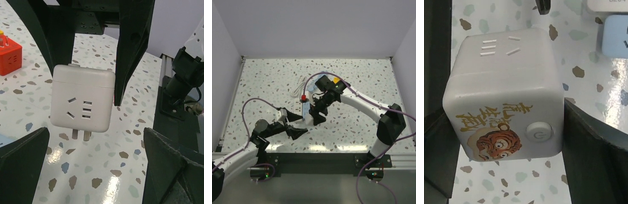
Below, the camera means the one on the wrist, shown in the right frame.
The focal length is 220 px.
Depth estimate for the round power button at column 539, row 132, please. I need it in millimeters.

Roughly 109 millimeters from the viewpoint.

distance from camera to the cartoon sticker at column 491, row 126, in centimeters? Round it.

Roughly 11 centimeters from the viewpoint.

